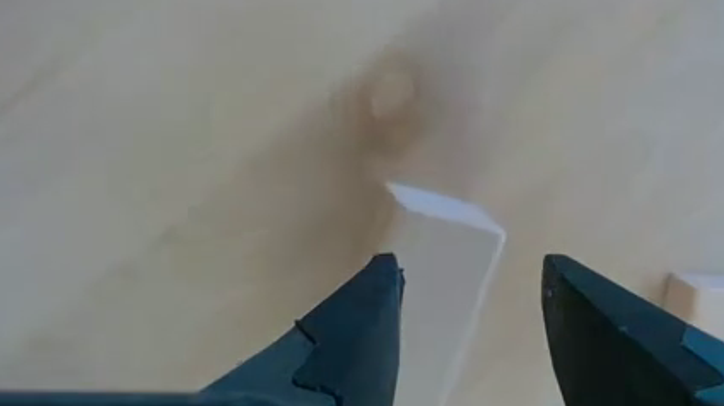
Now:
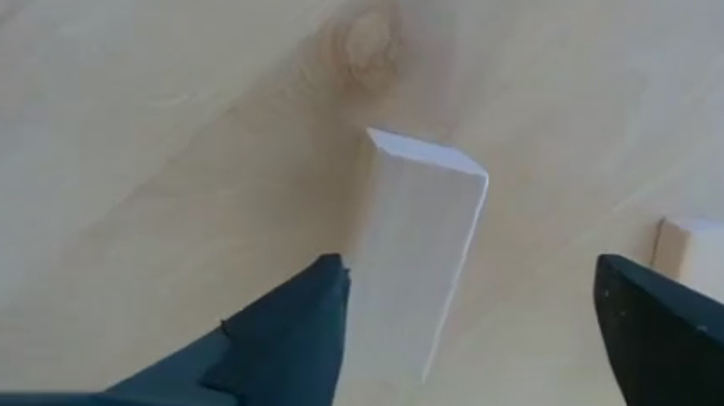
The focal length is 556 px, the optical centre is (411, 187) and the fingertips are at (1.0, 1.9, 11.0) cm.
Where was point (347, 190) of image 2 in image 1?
[366, 240]
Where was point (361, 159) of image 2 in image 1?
[380, 211]
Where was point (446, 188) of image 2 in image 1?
[463, 243]
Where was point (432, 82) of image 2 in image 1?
[450, 140]
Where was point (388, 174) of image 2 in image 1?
[407, 229]
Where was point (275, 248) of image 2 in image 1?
[293, 293]
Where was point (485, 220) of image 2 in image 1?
[500, 276]
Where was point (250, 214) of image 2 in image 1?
[270, 260]
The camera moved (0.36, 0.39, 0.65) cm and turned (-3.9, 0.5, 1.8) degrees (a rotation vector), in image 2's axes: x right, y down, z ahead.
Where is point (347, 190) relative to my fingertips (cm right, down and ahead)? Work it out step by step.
Same point in image 1: (366, 240)
Lens distortion: small
Corrected for the turn = (366, 240) rotated by (3.9, -0.5, -1.8) degrees = (362, 203)
Disparity in x = 362 - 347 = 15 px
Pixels from centre = 362 - 411 = -49 px
Depth = (focal length × move right - pixels from centre × move ahead) / disparity = (556 × 0.36 - (-49) × 0.65) / 15 = (200.16 - (-31.85)) / 15 = 232.01 / 15 = 15.5 cm
Right of the camera = (x - centre x) × depth / focal length = (347 - 411) × 15.5 / 556 = -1.8 cm
Down from the camera = (y - centre y) × depth / focal length = (190 - 187) × 15.5 / 556 = 0.1 cm
From the fingertips = (right, down, depth) - fingertips = (-1.8, 0.1, 15.5) - (1.0, 1.9, 11.0) = (-2.8, -1.8, 4.5) cm
Between the fingers? no
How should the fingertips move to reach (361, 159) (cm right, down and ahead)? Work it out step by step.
Same point in image 1: (380, 211)
Lens distortion: small
Corrected for the turn = (380, 211) rotated by (3.9, -0.5, -1.8) degrees = (375, 174)
Disparity in y = 174 - 159 = 15 px
Pixels from centre = 174 - 187 = -13 px
Depth = (focal length × move down - pixels from centre × move ahead) / disparity = (556 × 0.39 - (-13) × 0.65) / 15 = (216.84 - (-8.45)) / 15 = 225.29 / 15 = 15.0 cm
Right of the camera = (x - centre x) × depth / focal length = (361 - 411) × 15.0 / 556 = -1.3 cm
Down from the camera = (y - centre y) × depth / focal length = (159 - 187) × 15.0 / 556 = -0.8 cm
From the fingertips = (right, down, depth) - fingertips = (-1.3, -0.8, 15.0) - (1.0, 1.9, 11.0) = (-2.3, -2.7, 4.0) cm
Between the fingers? no
